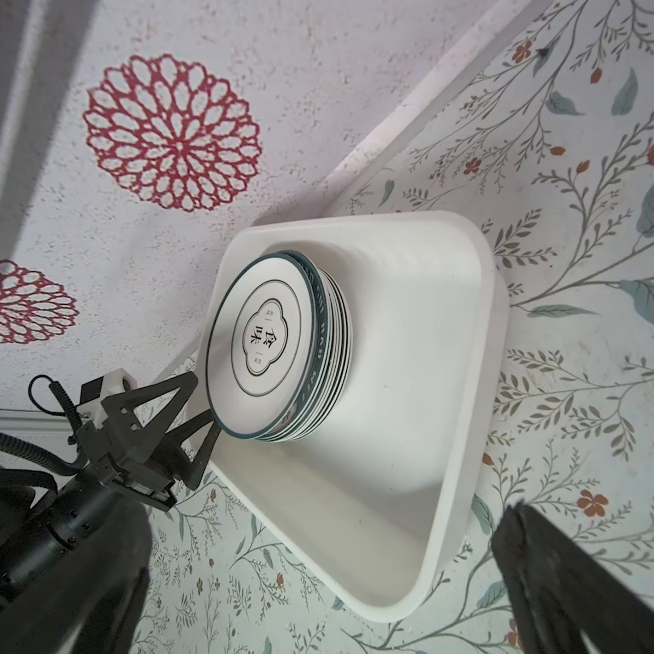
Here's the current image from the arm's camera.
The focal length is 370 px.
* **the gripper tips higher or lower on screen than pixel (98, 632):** Higher.
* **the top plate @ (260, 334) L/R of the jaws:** Left.
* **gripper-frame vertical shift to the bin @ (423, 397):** Down by 0.101 m.
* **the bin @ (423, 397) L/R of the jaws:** Right.
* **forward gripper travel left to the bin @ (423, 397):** 0.185 m.
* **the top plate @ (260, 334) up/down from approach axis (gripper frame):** Down by 0.109 m.
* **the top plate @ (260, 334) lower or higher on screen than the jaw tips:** Higher.
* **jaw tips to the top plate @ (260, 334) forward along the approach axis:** 0.300 m.
